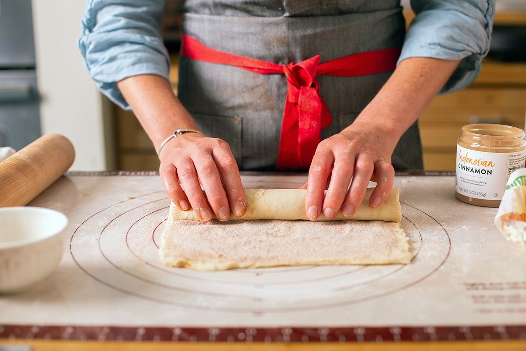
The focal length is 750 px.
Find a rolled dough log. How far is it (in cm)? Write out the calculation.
Pixel: (297, 206)
Opposite edges: (171, 206), (399, 206)
Size in the image = 399 - 171 = 228 px
Actual size ≈ 25.2 cm
Distance = focal length * actual size / size in the image = 750 * 25.2 / 228 = 82.9 cm
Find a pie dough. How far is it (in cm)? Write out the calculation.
Pixel: (286, 235)
Opposite edges: (163, 240), (403, 234)
Size in the image = sqrt((403 - 163)^2 + (240 - 234)^2) = 240 px
Actual size ≈ 25.1 cm
Distance = focal length * actual size / size in the image = 750 * 25.1 / 240 = 78.4 cm
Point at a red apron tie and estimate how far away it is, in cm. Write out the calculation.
Pixel: (299, 92)
Opposite edges: (181, 53), (392, 69)
Size in the image = sqrt((392 - 181)^2 + (69 - 53)^2) = 212 px
Actual size ≈ 28.0 cm
Distance = focal length * actual size / size in the image = 750 * 28.0 / 212 = 99.1 cm
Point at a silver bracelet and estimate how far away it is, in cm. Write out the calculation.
Pixel: (175, 136)
Opposite edges: (157, 151), (194, 129)
Size in the image = sqrt((194 - 157)^2 + (151 - 129)^2) = 43 px
Actual size ≈ 5.2 cm
Distance = focal length * actual size / size in the image = 750 * 5.2 / 43 = 90.7 cm
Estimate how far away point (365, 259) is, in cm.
74.4
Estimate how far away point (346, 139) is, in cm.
83.8
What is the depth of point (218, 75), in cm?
102.3
